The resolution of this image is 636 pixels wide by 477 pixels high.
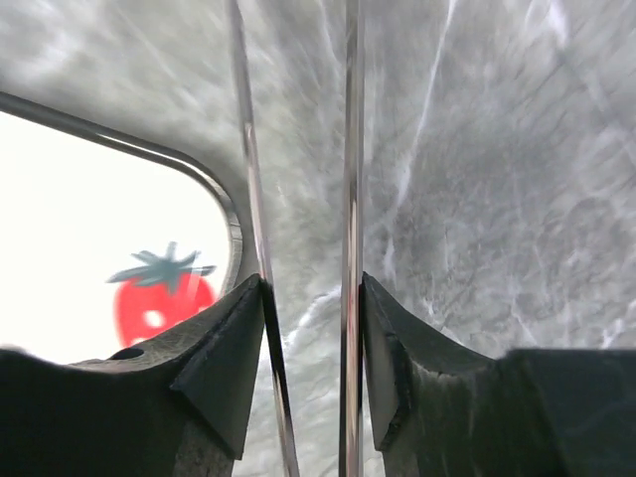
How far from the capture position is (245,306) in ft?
0.373

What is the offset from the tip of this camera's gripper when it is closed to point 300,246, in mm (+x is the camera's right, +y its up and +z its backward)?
(-8, 13, -53)

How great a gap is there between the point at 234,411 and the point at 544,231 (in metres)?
0.179

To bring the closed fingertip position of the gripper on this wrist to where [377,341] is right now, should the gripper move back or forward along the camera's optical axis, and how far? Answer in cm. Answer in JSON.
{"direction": "back", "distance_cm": 5.4}

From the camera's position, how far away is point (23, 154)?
0.189 metres

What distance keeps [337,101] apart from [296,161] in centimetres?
3.5

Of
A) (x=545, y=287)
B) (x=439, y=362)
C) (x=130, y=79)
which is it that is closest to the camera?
(x=439, y=362)

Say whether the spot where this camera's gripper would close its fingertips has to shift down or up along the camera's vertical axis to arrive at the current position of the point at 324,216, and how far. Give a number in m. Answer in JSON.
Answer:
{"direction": "up", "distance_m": 0.029}

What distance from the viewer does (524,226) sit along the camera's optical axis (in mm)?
203

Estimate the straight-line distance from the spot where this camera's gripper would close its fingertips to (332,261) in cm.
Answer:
5.6

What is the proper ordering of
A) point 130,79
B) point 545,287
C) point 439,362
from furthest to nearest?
1. point 545,287
2. point 130,79
3. point 439,362

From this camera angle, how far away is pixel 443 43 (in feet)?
0.619

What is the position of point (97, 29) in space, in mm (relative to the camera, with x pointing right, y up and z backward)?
(-109, 99, -184)

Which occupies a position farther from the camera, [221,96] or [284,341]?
[284,341]

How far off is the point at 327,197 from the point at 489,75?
10.0 centimetres

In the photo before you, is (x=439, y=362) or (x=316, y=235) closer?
(x=439, y=362)

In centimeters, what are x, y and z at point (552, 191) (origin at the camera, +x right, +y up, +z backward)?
(11.7, 2.3, -20.1)

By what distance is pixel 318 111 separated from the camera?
192 mm

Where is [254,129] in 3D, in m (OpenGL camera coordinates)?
(-0.035, 0.053, -0.193)

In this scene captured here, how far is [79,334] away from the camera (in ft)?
0.669

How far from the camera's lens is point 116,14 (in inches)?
7.23

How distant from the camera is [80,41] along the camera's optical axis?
0.185m

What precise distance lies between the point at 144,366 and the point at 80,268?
0.166 m

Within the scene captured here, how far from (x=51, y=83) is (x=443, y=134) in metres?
0.194

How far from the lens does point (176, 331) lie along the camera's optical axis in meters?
0.091

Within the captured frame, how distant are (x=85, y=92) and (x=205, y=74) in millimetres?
59
